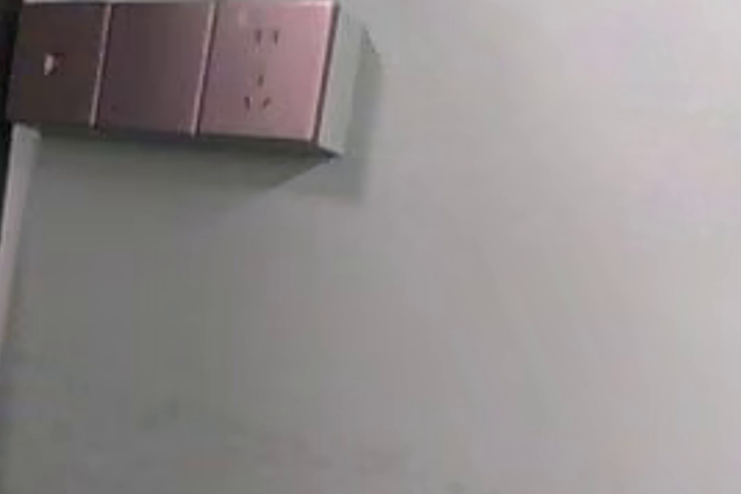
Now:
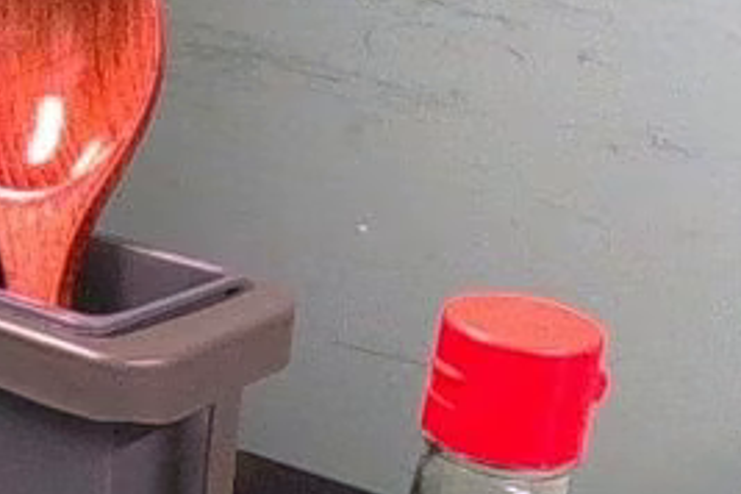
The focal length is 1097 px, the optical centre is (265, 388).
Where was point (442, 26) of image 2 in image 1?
out of view
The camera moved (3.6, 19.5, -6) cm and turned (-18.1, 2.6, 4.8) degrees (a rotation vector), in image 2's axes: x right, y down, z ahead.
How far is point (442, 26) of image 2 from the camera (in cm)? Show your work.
Match in image 1: out of view, so can't triangulate
Depth ≈ 72.0 cm
